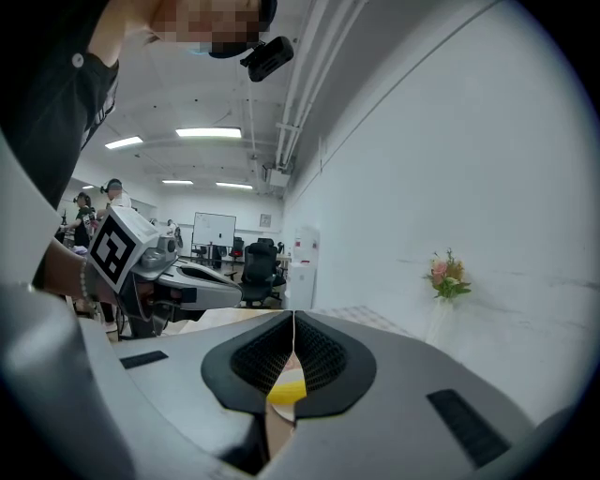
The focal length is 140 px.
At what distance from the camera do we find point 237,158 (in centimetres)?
359.2

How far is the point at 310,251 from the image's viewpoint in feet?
5.841

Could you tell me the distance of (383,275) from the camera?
0.701m

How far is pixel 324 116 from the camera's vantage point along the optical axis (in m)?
1.768

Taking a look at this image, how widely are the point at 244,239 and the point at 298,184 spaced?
3076 millimetres

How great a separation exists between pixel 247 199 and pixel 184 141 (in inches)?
109.38

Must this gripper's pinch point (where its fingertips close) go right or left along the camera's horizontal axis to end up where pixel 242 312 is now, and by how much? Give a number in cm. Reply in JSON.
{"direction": "left", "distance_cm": 26.6}

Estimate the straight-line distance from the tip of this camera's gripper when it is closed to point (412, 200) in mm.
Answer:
750

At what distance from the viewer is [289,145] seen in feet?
7.201

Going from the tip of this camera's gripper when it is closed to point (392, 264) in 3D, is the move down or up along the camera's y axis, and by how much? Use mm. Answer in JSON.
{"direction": "down", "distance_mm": 81}

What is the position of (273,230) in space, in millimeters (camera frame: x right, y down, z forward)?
(-957, -346, 5210)

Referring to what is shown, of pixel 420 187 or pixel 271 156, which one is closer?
pixel 420 187

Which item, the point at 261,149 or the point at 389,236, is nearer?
the point at 389,236

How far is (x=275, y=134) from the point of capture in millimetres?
2755

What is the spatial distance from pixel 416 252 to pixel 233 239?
416.3cm

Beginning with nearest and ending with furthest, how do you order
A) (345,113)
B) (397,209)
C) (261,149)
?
(397,209), (345,113), (261,149)

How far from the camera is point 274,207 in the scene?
519.1 centimetres

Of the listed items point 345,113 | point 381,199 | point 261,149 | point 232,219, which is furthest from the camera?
point 232,219

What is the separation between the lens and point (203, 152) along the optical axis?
10.240ft

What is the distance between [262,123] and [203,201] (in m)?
3.542

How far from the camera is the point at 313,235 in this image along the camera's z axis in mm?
1781

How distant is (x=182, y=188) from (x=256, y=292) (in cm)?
517.9

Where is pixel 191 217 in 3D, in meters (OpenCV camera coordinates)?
(-3.870, -0.776, 4.355)

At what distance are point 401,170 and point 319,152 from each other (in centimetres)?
165.7

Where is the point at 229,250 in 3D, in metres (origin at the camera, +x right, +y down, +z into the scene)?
(-2.637, 0.432, 5.017)

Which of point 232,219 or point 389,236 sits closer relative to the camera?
point 389,236

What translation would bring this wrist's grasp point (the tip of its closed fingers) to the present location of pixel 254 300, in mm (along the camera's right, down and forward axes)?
(-533, 692, 1492)
